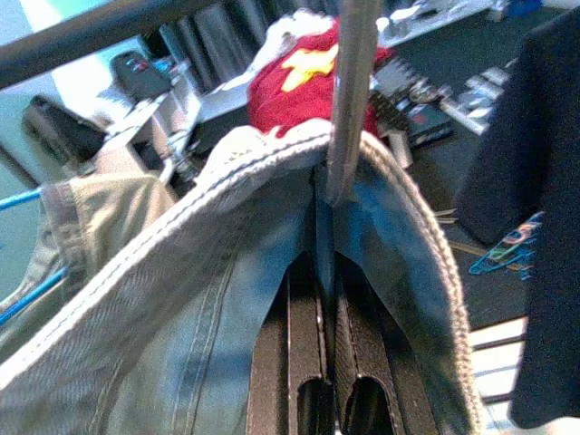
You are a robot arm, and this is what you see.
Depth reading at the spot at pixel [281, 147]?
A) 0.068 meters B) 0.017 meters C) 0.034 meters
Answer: A)
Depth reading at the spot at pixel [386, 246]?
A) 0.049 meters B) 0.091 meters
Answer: B)
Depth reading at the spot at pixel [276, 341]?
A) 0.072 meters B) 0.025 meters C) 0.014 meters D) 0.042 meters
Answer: A)
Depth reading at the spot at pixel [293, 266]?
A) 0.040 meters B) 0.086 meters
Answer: B)
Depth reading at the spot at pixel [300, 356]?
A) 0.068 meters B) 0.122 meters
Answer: A)
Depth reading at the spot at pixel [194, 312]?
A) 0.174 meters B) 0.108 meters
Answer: B)
